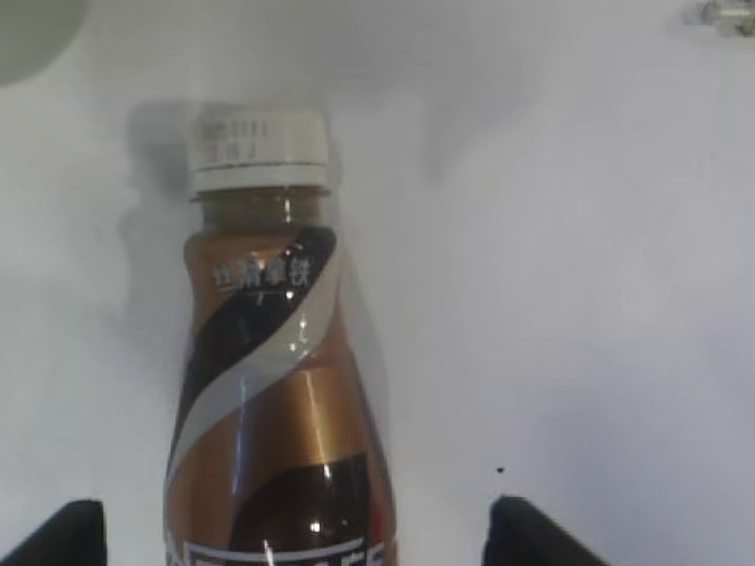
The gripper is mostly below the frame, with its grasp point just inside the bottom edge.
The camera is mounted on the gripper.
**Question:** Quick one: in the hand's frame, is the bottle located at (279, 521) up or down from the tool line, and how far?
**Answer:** Down 2.2 cm.

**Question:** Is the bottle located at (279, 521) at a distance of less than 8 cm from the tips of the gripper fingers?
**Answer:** Yep.

